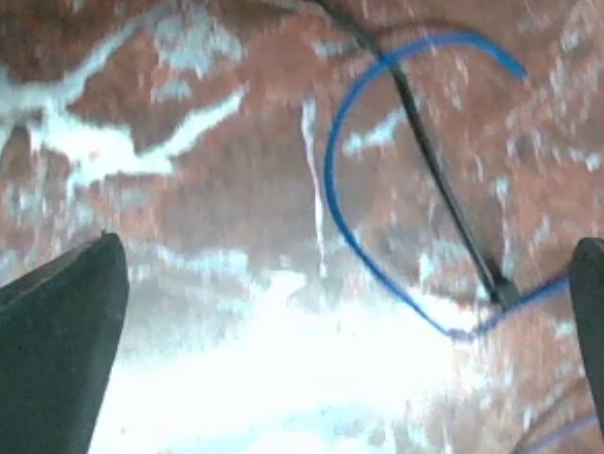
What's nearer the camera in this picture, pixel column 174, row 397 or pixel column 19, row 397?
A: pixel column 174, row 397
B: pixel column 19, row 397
B
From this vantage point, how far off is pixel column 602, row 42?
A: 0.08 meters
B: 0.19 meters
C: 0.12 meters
B
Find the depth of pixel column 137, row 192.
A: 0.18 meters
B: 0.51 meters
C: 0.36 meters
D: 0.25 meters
A
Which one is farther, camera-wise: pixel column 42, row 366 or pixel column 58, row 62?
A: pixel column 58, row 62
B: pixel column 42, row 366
A
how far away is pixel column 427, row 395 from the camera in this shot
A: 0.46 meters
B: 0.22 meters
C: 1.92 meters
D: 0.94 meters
B
